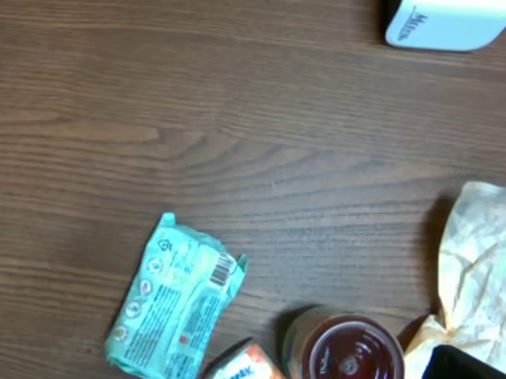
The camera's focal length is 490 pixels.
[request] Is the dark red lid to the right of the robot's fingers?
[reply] Yes
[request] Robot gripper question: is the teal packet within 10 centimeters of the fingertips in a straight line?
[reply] No
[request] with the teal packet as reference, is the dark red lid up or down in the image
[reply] Down
